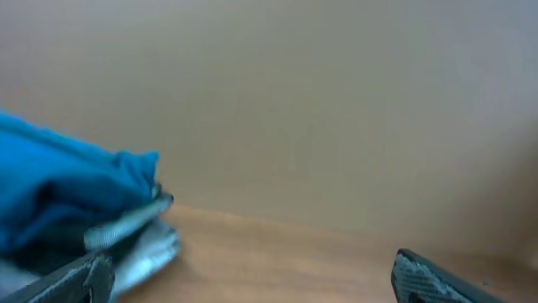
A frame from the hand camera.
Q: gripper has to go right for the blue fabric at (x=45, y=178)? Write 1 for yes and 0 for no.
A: 0
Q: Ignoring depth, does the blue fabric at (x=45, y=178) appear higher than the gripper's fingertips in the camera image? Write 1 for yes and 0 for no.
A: 1.
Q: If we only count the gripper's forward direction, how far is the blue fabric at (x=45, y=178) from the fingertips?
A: Still 13.7 centimetres.
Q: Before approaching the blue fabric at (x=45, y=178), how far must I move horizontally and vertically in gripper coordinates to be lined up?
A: It's 17.5 centimetres to the left and 4.6 centimetres down.
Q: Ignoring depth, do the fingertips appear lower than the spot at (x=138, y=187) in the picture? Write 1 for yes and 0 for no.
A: 1.
